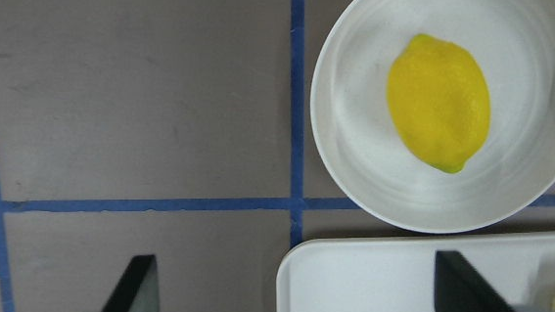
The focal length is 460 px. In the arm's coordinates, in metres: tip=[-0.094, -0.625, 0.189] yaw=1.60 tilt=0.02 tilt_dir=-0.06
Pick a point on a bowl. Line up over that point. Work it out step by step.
Bowl: pixel (483, 1)
Where the gripper would land: (276, 142)
Error right in the image ≈ 0.147 m
Error up in the image ≈ 0.101 m
Image right, in the arm's axes = (cos(yaw), sin(yaw)) = (cos(1.60), sin(1.60)) = (-0.029, 1.000)
Image up, in the arm's axes = (-sin(yaw), cos(yaw)) = (-1.000, -0.029)
Move = error right × image right + error up × image up = 0.147 × (-0.029, 1.000) + 0.101 × (-1.000, -0.029) = (-0.105, 0.144) m
New position = tip + move = (-0.094, -0.625) + (-0.105, 0.144) = (-0.199, -0.481) m
Distance to move = √((-0.105)² + 0.144²) = 0.178 m
Lined up before the move (within 0.02 m)? 0.178 ≥ 0.02, so no
